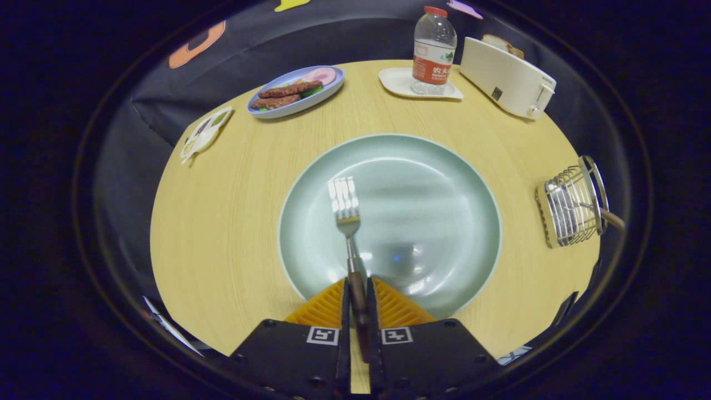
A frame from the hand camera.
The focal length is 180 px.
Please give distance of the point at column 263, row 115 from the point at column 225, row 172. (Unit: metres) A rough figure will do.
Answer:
0.13
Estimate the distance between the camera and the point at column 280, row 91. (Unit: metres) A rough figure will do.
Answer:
0.24
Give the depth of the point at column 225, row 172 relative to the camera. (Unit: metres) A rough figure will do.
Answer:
0.22
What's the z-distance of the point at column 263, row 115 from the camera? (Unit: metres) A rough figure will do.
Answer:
0.24
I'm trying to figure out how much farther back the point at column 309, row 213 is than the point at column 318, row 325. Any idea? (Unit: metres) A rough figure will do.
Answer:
0.10
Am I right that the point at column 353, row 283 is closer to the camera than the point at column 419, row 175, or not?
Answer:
Yes.
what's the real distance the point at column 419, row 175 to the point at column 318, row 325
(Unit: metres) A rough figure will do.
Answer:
0.18
